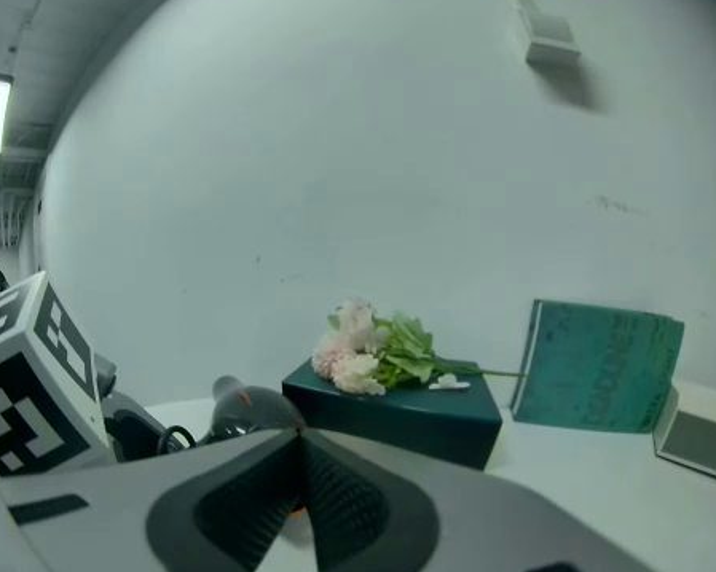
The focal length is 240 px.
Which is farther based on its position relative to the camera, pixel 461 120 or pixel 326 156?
pixel 326 156

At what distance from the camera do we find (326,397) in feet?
0.80

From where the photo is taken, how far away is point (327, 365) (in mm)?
266

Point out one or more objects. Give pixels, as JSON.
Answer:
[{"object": "dryer", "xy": [246, 413]}]

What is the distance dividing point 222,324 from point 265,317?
0.12 meters

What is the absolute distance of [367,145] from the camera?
14.35 inches

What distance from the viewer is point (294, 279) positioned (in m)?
0.41

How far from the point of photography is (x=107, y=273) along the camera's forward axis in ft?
2.03

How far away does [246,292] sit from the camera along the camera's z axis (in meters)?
0.44

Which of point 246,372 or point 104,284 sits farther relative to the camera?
point 104,284

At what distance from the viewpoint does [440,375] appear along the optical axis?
11.65 inches

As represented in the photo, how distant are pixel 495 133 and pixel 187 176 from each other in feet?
2.05

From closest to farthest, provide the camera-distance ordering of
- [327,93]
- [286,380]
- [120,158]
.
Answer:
1. [286,380]
2. [327,93]
3. [120,158]

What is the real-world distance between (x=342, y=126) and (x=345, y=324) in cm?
32.6

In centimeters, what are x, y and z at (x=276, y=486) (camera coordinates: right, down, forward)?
(-2.9, 8.0, 7.3)

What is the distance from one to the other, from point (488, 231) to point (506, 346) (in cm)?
16.3

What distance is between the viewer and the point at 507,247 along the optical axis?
1.070 ft

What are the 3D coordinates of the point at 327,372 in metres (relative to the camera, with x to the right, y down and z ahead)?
(-0.033, 0.099, 0.266)
